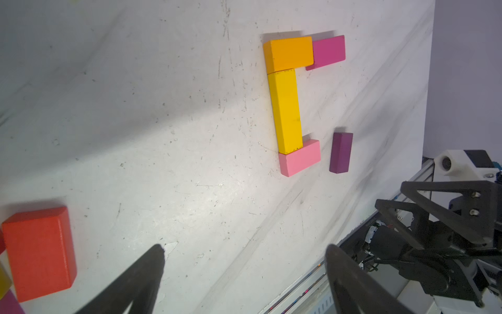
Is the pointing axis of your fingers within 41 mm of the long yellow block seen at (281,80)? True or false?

False

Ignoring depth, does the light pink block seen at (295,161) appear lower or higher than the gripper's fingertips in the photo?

Higher

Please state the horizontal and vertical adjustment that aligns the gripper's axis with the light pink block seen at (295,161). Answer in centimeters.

right 6.3 and down 2.3

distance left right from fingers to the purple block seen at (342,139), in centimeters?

right 14.5

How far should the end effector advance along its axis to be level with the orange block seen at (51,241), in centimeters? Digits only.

2.6

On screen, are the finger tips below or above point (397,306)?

Above

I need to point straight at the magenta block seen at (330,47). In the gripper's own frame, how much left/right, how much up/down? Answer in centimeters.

right 10.6 and up 10.1

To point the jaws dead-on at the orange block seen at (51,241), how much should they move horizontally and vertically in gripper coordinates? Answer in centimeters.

left 14.4 and down 2.4

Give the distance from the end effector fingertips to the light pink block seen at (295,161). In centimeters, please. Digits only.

15.3

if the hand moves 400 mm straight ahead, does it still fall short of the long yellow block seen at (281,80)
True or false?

False

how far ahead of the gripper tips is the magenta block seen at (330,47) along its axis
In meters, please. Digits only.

0.194

